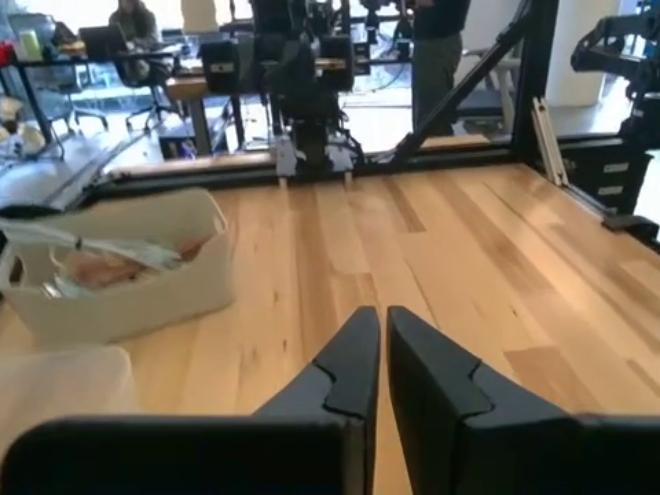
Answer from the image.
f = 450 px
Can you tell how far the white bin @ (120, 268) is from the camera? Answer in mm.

441 millimetres, roughly.

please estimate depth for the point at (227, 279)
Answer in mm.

Close to 445 millimetres.

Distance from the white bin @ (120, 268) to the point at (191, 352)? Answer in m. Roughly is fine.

It comes to 0.12 metres.

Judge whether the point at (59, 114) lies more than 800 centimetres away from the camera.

no

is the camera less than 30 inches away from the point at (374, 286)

yes

